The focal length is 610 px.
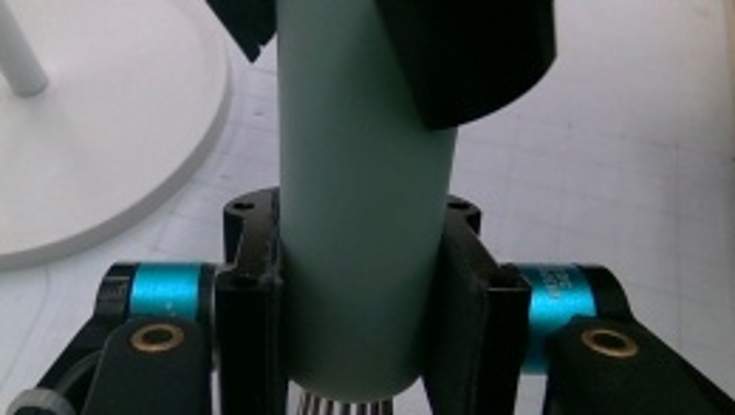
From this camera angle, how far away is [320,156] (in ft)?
0.26

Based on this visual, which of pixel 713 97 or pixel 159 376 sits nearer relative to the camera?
pixel 159 376

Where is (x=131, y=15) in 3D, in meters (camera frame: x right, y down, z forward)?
(-0.132, -0.108, 0.327)

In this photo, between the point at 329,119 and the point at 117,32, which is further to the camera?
the point at 117,32

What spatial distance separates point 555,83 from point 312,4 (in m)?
0.28

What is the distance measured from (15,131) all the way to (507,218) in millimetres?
237

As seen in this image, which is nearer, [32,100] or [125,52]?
[32,100]

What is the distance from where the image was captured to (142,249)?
261mm

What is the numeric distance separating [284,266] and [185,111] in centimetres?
22.4

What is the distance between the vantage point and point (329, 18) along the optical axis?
6.9 centimetres

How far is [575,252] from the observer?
0.27 m

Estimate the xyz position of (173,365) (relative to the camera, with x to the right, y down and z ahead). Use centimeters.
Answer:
(-2.1, 1.7, 6.5)

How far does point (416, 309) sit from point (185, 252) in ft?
0.63

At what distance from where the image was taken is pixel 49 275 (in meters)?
0.25

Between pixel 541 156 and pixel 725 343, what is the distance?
10.5 centimetres

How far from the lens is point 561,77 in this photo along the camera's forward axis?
329 millimetres

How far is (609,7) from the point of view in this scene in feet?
1.19

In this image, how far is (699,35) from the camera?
1.150 ft

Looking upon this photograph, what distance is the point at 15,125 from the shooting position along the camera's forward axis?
282mm

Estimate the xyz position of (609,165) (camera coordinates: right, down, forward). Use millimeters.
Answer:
(109, -19, 298)

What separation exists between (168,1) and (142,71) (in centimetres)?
5.6

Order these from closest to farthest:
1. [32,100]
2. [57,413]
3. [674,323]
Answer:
[57,413] < [674,323] < [32,100]

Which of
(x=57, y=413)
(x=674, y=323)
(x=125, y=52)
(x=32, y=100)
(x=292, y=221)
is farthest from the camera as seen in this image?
(x=125, y=52)
